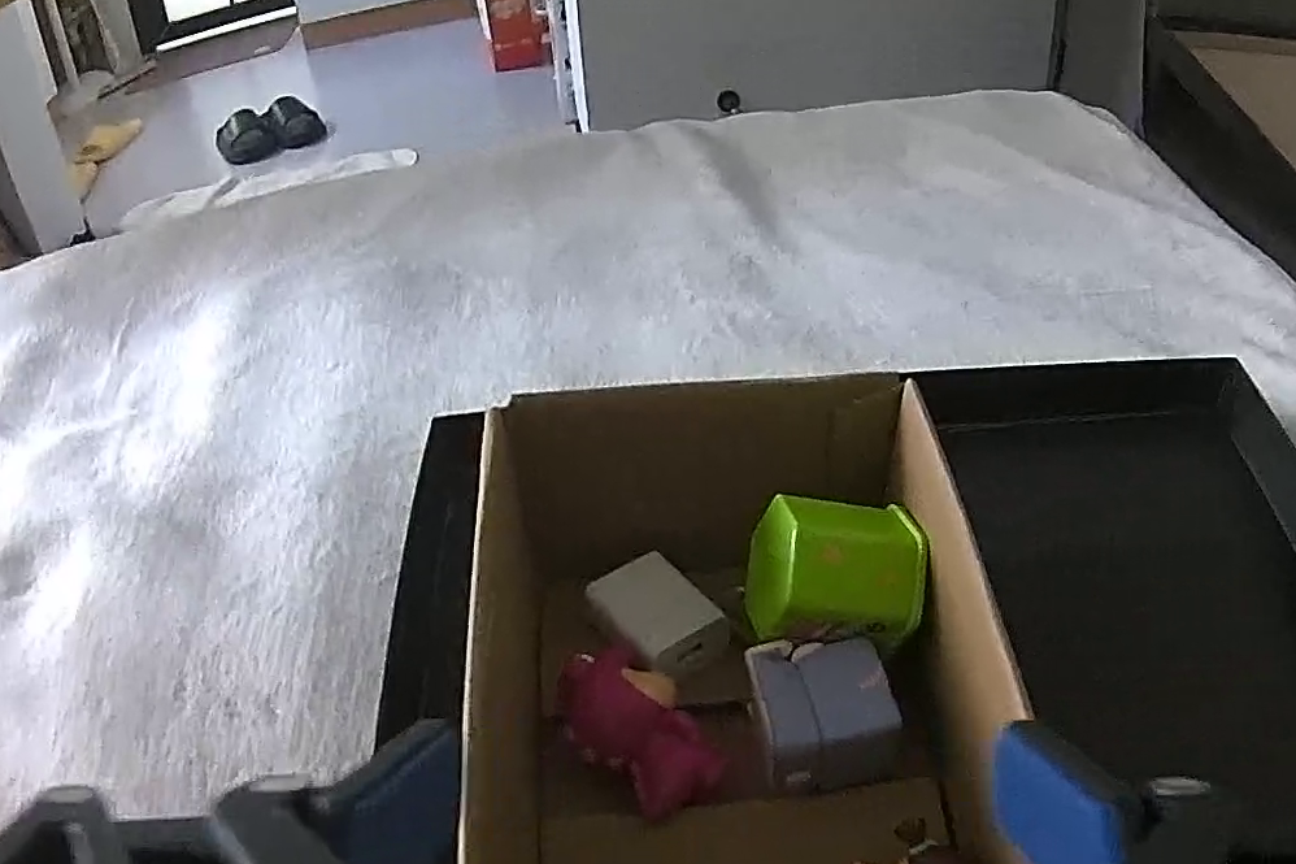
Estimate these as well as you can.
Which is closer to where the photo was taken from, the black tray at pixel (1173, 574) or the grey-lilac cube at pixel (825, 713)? The grey-lilac cube.
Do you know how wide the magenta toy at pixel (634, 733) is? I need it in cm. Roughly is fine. ~3 cm.
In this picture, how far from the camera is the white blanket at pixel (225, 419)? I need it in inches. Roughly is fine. ~20 in.
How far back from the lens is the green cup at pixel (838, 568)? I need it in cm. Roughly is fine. ~31 cm.
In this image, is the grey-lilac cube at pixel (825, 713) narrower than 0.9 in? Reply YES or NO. NO.
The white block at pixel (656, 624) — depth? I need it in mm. ~345 mm.
